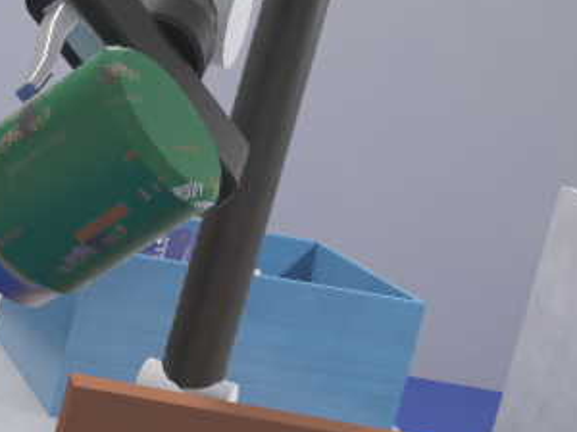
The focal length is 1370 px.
distance the jar at (81, 179) to the point at (316, 346): 89 centimeters
camera-to-jar at (81, 179) distance: 56 centimeters
z offset the point at (331, 260) from the point at (139, 279): 33 centimeters
the point at (387, 360) depth from viewpoint: 146 centimeters
the point at (312, 390) vs the point at (291, 27) farther: the point at (312, 390)
camera-to-point at (316, 346) distance: 142 centimeters
real distance the point at (322, 336) to the point at (387, 360): 8 centimeters
